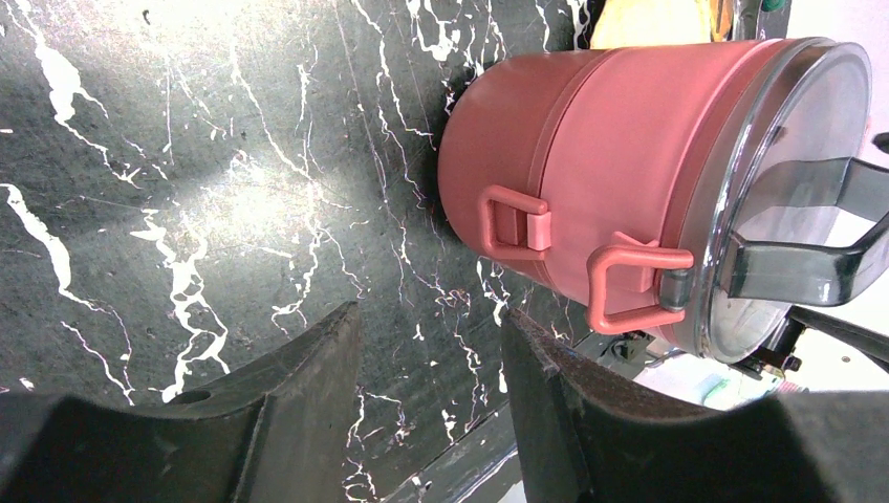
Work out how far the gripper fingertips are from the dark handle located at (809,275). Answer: around 13.7 cm
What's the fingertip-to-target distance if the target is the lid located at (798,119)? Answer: around 15.1 cm
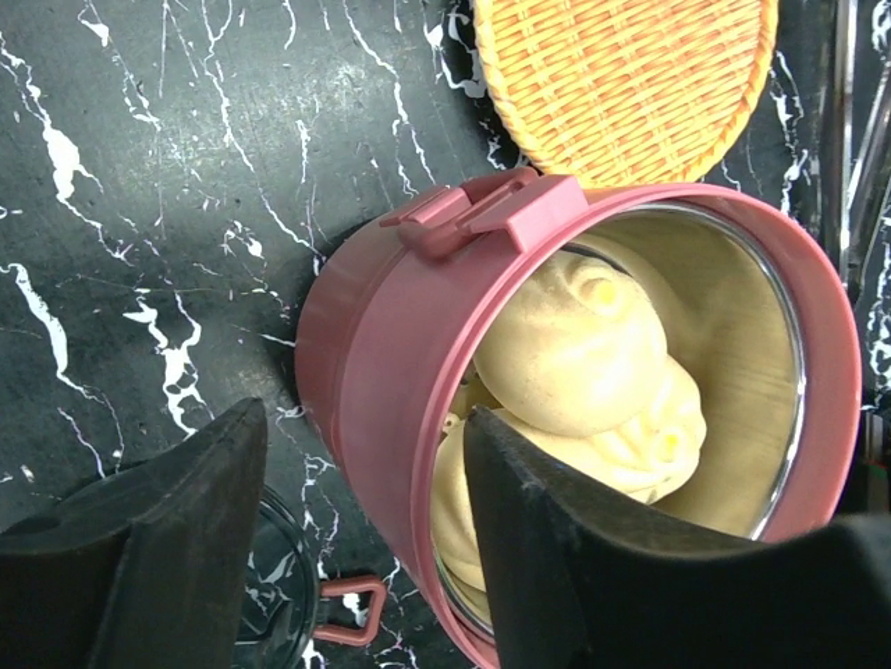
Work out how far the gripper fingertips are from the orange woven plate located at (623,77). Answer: around 25.6 cm
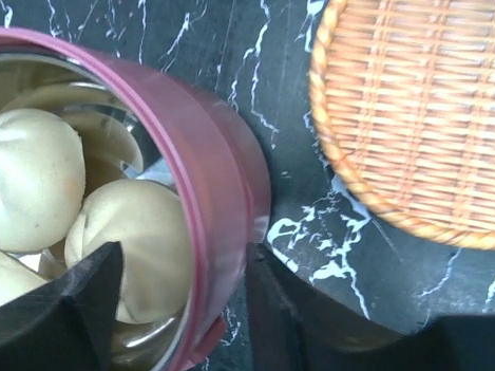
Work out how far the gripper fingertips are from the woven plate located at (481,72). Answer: around 19.5 cm
